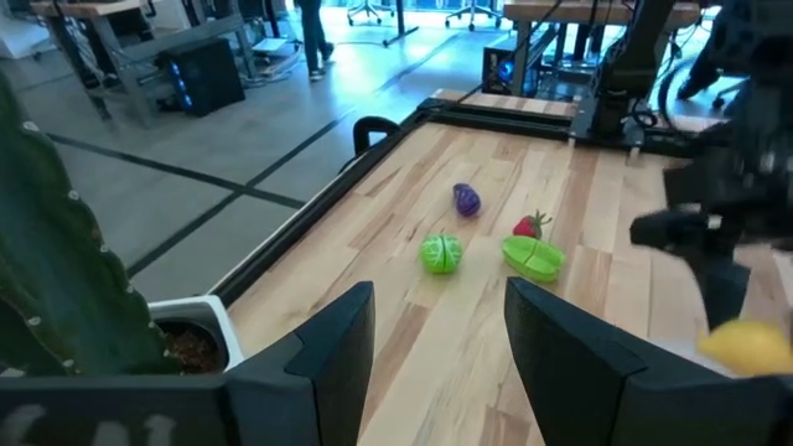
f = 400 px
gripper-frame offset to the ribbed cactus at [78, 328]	Left 17.2 cm, down 6.1 cm, forward 7.2 cm
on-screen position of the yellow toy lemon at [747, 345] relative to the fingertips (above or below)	Below
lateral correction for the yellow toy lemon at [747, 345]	Right 24.9 cm
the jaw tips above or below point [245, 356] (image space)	Above
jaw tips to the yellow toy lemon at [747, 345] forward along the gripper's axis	15.4 cm
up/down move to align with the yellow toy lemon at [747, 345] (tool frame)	Down 12.9 cm
